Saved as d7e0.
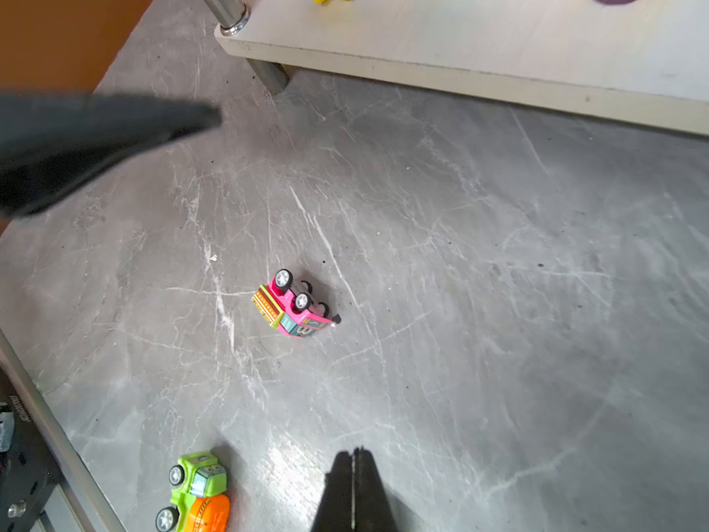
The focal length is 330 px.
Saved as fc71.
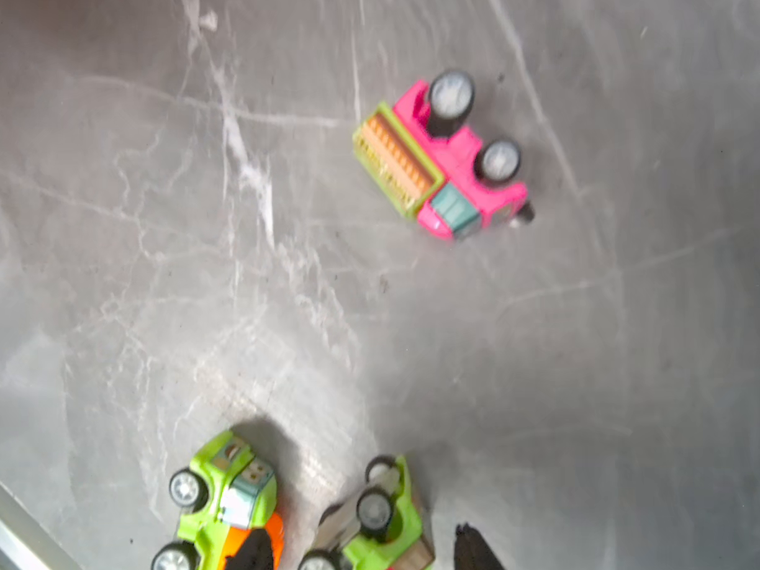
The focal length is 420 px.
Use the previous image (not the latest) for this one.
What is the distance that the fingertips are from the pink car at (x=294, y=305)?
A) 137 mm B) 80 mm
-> A) 137 mm
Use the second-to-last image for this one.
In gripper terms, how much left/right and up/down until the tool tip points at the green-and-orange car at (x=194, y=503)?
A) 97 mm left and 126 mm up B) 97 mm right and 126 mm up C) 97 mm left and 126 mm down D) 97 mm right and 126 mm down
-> C) 97 mm left and 126 mm down
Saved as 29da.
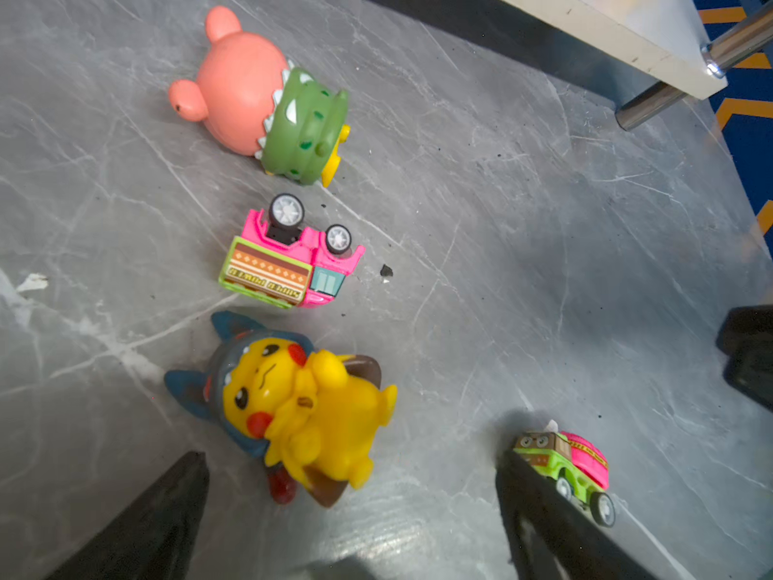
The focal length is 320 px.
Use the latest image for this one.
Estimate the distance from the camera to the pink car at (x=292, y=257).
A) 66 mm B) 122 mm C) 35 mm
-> B) 122 mm
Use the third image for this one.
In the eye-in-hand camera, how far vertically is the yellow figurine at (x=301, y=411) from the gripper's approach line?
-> 10 mm up
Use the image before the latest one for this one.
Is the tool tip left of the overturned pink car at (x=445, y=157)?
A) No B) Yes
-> B) Yes
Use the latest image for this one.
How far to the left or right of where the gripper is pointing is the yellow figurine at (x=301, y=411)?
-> 15 mm left
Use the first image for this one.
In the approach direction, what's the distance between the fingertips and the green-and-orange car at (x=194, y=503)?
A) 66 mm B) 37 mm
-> A) 66 mm
